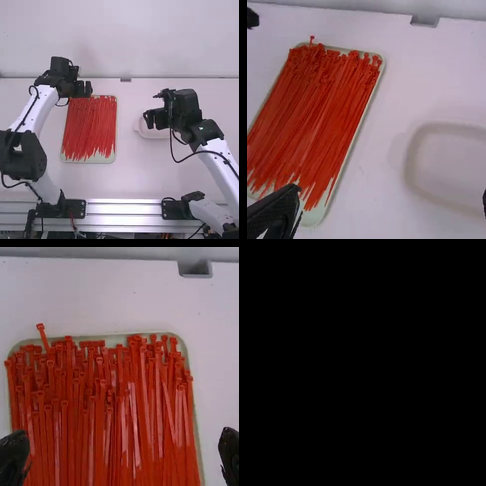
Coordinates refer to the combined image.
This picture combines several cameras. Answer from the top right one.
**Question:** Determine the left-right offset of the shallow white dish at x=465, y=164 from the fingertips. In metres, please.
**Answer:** right 0.123 m

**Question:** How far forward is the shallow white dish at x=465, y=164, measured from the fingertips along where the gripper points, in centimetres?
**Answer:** approx. 19.4 cm

